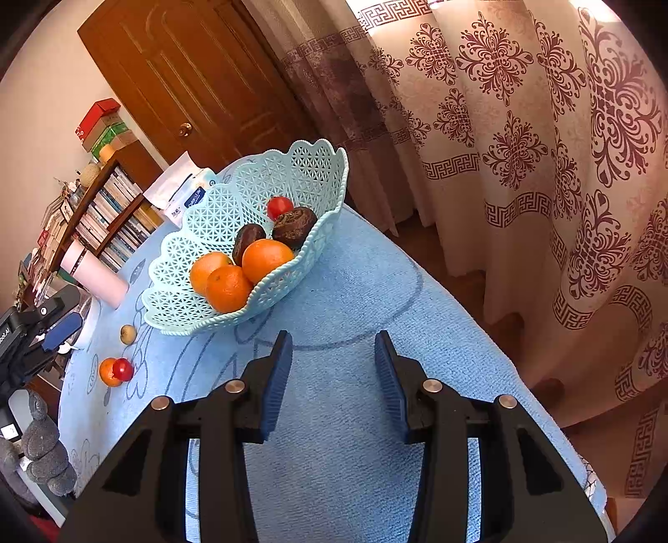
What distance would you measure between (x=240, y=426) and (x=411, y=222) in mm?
1156

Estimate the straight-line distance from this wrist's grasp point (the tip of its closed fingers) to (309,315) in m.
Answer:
0.04

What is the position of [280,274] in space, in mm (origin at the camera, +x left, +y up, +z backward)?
(25, 0, -125)

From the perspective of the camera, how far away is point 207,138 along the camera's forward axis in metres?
1.07

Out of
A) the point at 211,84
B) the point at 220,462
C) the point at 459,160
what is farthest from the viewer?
the point at 211,84

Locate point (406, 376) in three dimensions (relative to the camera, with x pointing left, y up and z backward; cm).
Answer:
(-2.6, -3.6, -8.3)

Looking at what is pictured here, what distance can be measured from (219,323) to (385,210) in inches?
38.79

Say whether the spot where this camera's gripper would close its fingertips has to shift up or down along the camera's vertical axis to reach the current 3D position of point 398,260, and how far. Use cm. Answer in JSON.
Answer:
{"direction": "up", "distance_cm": 4.6}

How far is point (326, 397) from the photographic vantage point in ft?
0.40

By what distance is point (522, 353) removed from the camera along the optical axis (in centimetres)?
51.7

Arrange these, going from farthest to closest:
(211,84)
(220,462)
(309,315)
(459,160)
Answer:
(211,84), (459,160), (309,315), (220,462)

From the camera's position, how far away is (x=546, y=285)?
1.156 feet

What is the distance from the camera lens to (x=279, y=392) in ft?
0.29

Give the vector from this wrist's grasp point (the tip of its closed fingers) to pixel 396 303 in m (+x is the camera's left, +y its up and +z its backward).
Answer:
(-0.036, 0.020, -0.011)

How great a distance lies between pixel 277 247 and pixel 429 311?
0.11m

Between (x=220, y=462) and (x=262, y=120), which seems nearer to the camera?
(x=220, y=462)

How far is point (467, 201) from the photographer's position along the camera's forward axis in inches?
23.64

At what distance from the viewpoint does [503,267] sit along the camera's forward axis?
0.48 m

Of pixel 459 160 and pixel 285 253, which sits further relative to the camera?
pixel 459 160

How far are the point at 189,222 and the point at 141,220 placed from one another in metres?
1.20

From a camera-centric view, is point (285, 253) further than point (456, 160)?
No

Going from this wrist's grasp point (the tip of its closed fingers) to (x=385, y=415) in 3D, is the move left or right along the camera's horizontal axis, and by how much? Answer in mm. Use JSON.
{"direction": "right", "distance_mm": 24}

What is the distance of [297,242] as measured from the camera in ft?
0.66

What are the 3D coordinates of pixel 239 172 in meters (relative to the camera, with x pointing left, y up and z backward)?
(0.107, 0.118, -0.270)

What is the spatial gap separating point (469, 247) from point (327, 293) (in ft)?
2.32

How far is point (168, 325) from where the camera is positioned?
0.16 meters

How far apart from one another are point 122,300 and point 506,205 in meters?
0.75
